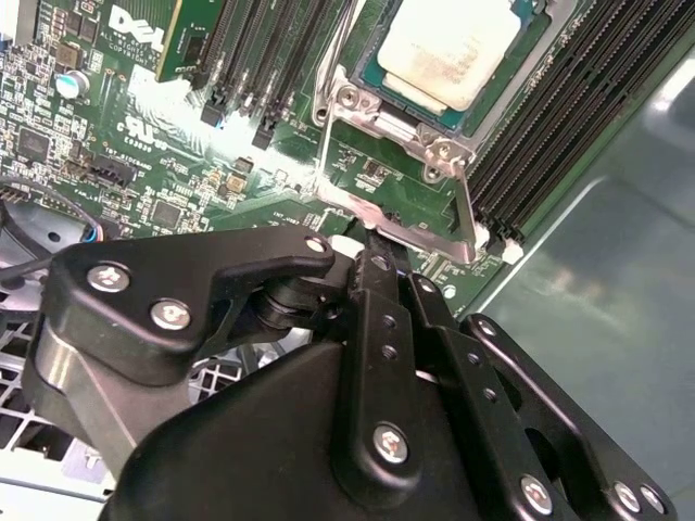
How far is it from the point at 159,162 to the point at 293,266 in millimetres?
115

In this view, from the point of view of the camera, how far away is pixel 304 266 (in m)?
0.107

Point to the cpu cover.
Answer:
(413,230)

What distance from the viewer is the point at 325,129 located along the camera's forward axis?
17.9 cm

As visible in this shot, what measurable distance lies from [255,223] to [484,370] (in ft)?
0.457

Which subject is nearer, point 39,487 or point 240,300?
point 240,300

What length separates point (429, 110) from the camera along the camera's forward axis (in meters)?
0.173

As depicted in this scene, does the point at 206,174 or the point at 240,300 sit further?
the point at 206,174

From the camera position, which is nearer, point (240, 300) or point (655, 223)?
point (240, 300)

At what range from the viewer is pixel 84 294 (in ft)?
0.211

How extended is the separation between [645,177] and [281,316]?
15.6cm

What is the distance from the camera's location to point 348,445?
2.37 inches

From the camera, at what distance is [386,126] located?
0.177 metres

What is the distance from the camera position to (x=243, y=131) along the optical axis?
0.590 feet

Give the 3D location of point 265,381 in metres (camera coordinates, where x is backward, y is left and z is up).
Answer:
(-0.071, 0.013, -0.020)

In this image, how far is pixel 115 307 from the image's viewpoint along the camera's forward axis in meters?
0.065

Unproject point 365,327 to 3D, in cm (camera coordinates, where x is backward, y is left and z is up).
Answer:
(-8.7, -0.4, -1.4)

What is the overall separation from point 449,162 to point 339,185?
0.162ft
